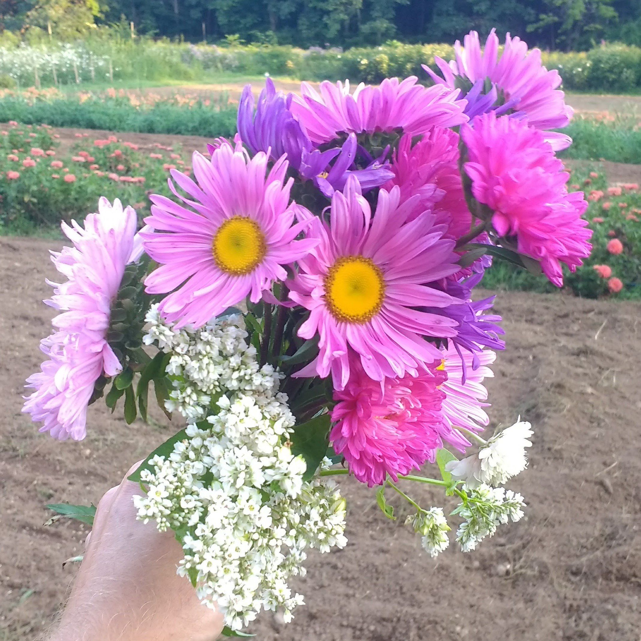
Give the depth of the bouquet of flowers relative to the camera. (Unit: cm)
=> 42.1 cm
In this image, is the bouquet of flowers narrower than 20 cm? (Y/N)
=> N
What's the grasp width for the yellow flower center at (354, 289) (cm)?
=> 2.6 cm
To grasp the white flower cluster at (237, 482), what opening width is needed (cm)?
=> 8.7 cm
Along its longest axis, how long is the white flower cluster at (237, 482) (cm)?
=> 12.8 cm
